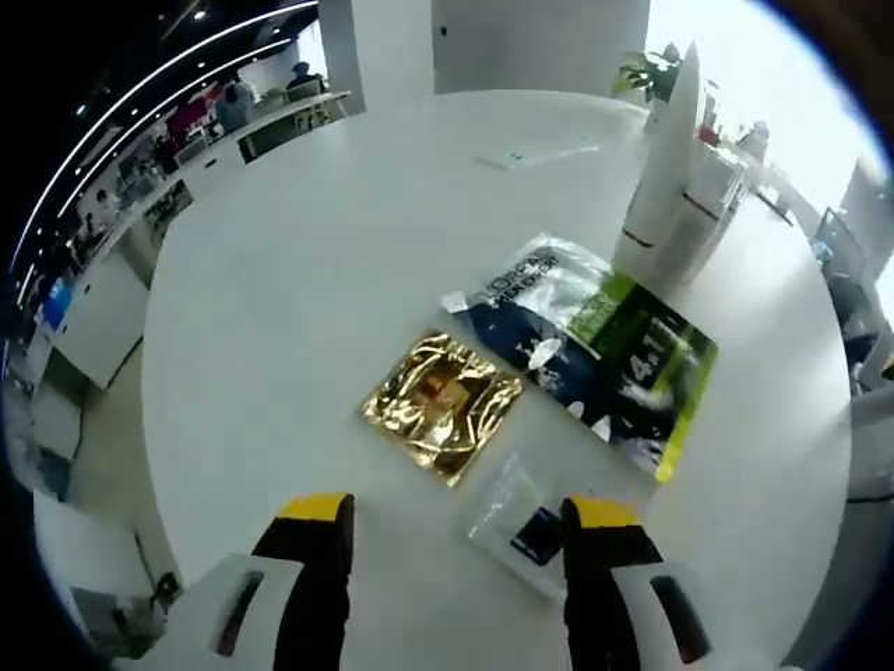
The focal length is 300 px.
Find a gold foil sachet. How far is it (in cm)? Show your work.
Position in the image: (444, 399)
Endpoints: (405, 449), (477, 353)
Size in pixels = √((477 - 405)² + (449 - 353)²) = 120 px
True size ≈ 6.2 cm
Depth = focal length · true size / size in pixels = 300 · 6.2 / 120 = 15.5 cm
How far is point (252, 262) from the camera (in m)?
0.218
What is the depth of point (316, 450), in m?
0.136
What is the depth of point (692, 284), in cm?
18.8
